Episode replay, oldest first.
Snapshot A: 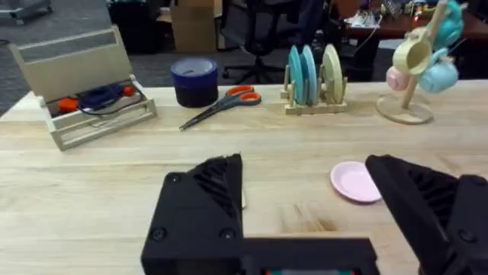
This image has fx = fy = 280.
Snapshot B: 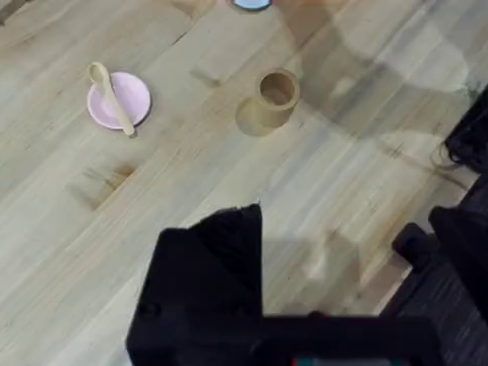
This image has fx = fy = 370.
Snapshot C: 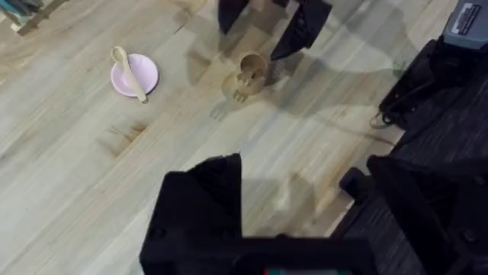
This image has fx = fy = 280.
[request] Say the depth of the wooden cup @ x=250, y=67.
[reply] Approximately 49.4 centimetres.
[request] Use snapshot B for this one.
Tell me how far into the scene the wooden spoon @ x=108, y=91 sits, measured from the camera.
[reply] Somewhere near 49.3 centimetres.
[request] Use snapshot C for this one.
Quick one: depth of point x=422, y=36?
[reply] Looks like 57.8 centimetres.
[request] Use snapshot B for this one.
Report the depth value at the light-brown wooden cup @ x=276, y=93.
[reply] Roughly 49.6 centimetres.
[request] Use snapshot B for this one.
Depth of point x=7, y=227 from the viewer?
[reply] Close to 46.1 centimetres.
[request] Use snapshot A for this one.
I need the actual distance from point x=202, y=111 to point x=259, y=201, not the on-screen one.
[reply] It's about 26.2 centimetres.
